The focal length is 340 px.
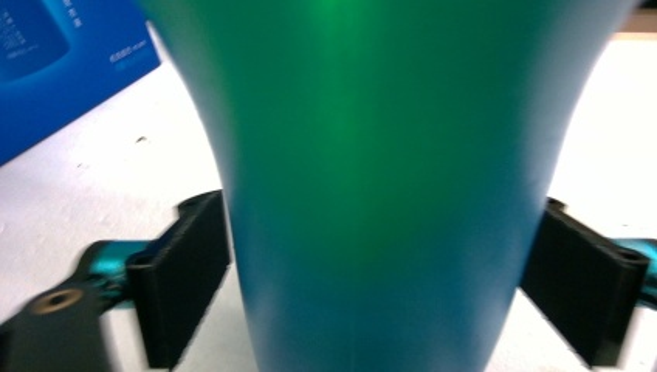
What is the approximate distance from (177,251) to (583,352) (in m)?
0.087

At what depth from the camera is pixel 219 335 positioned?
13.7 centimetres

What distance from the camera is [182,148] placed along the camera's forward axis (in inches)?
9.40

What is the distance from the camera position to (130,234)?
18.0 centimetres

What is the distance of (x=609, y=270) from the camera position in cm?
6.4

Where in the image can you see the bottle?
(388, 192)

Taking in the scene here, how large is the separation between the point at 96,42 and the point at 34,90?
6.9 centimetres

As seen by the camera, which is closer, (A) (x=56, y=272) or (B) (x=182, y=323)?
(B) (x=182, y=323)

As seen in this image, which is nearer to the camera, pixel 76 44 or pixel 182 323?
pixel 182 323

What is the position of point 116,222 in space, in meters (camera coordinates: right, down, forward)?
(-0.119, 0.021, 0.188)

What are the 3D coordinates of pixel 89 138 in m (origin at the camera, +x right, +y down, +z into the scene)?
(-0.183, -0.036, 0.256)

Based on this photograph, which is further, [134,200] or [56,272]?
[134,200]

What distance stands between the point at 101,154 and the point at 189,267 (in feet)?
0.698

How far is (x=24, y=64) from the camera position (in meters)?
0.240

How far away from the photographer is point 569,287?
0.240 feet

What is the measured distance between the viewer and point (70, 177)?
8.71 inches

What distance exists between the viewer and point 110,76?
1.003 ft

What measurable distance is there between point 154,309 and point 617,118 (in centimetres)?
30.1
